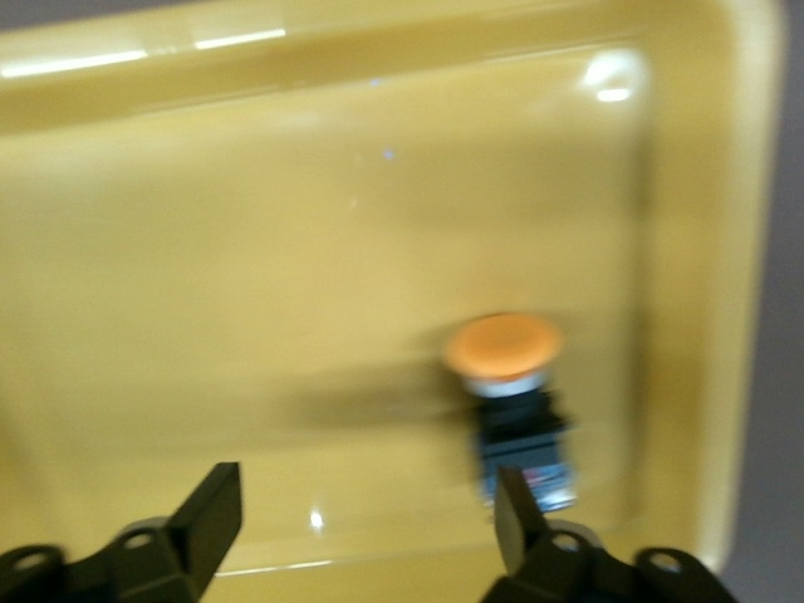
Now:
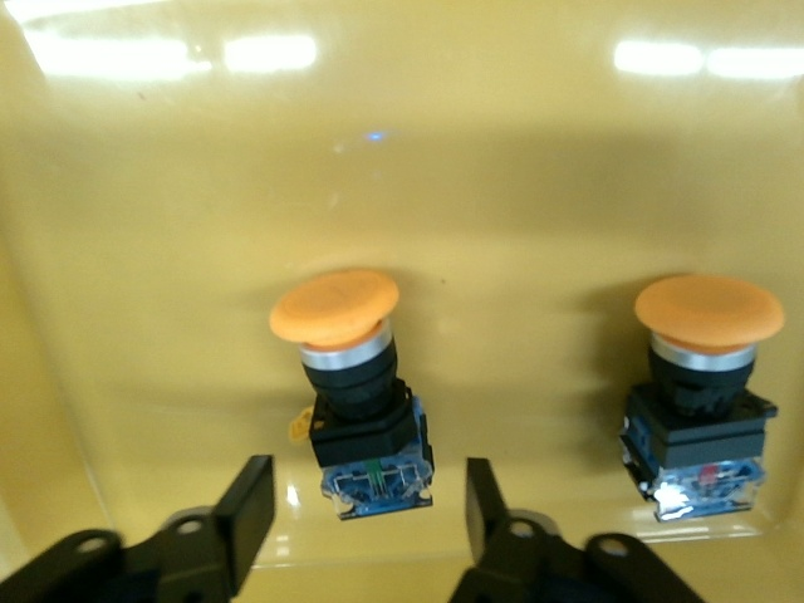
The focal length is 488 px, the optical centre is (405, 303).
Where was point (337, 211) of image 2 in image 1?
[205, 287]
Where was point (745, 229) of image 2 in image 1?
[540, 275]
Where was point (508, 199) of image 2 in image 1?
[338, 267]
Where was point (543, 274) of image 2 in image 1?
[379, 323]
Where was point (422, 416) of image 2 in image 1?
moved
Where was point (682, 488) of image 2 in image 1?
hidden
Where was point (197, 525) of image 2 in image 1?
on the gripper
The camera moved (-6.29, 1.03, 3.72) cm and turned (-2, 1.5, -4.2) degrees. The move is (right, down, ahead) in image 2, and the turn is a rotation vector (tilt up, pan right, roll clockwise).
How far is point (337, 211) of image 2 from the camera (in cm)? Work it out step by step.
Same point in image 1: (205, 287)
Lens distortion: small
Corrected for the turn = (205, 287) rotated by (2, -1.5, 4.2) degrees = (192, 254)
Disparity in x = 192 - 337 = -145 px
Pixels from centre = 192 - 405 = -213 px
Depth = (focal length * move right - pixels from centre * move ahead) / disparity = (488 * (-6.29) - (-213) * 3.72) / (-145) = (-3069.52 - (-792.36)) / (-145) = -2277.16 / (-145) = 15.7 cm
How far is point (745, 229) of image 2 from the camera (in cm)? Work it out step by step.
Same point in image 1: (540, 275)
Lens distortion: small
Corrected for the turn = (540, 275) rotated by (2, -1.5, 4.2) degrees = (529, 268)
Disparity in x = 529 - 745 = -216 px
Pixels from centre = 529 - 405 = 124 px
Depth = (focal length * move right - pixels from centre * move ahead) / disparity = (488 * (-6.29) - 124 * 3.72) / (-216) = (-3069.52 - 461.28) / (-216) = -3530.8 / (-216) = 16.3 cm
